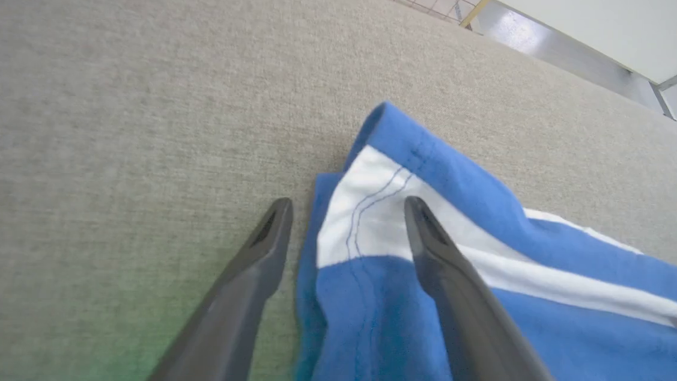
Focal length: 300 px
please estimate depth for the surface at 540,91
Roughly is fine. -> Roughly 23 centimetres.
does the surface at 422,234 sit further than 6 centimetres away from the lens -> Yes.
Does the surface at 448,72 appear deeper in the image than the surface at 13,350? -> Yes.
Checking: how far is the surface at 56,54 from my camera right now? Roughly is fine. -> Roughly 11 centimetres.
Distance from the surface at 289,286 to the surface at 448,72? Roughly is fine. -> Roughly 17 centimetres.
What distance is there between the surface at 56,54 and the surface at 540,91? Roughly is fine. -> Roughly 30 centimetres.
